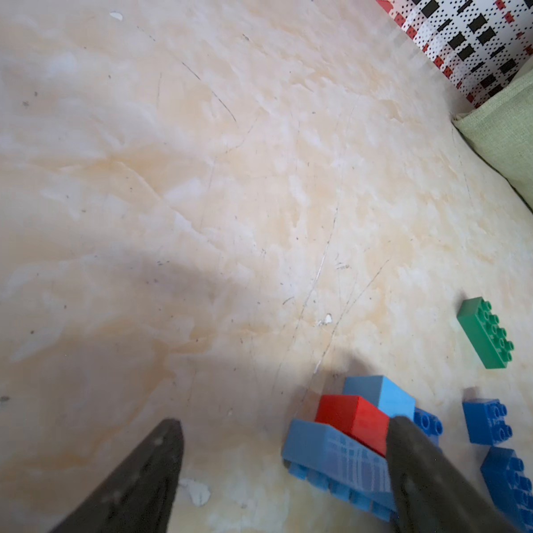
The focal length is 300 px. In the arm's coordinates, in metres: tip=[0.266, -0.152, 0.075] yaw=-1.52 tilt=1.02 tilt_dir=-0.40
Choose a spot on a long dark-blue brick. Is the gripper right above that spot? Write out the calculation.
Long dark-blue brick: at (513, 489)
Going straight down, the gripper lands at: (205, 422)
Gap right in the image ≈ 0.263 m
Gap up in the image ≈ -0.056 m
Image right, in the arm's axes = (cos(yaw), sin(yaw)) = (cos(-1.52), sin(-1.52)) = (0.051, -0.999)
Image up, in the arm's axes = (-sin(yaw), cos(yaw)) = (0.999, 0.051)
Move = gap right × image right + gap up × image up = 0.263 × (0.051, -0.999) + (-0.056) × (0.999, 0.051) = (-0.043, -0.266) m
Goal = tip + move = (0.266, -0.152) + (-0.043, -0.266) = (0.223, -0.418) m
Length of the move = √((-0.043)² + (-0.266)²) = 0.269 m
Lined up (within 0.02 m)? 0.269 ≥ 0.02, so no
